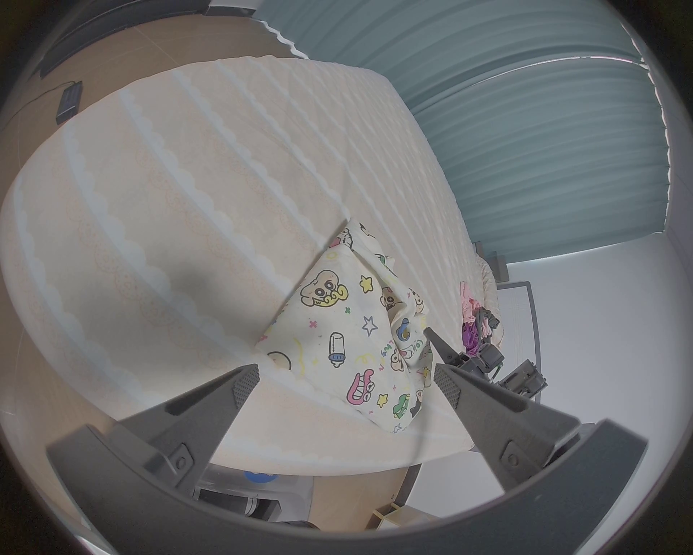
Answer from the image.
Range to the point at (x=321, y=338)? 177 mm
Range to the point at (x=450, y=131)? 1031 mm
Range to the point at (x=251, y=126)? 181 mm
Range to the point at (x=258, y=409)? 144 mm
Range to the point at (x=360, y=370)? 203 mm
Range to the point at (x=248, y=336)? 154 mm
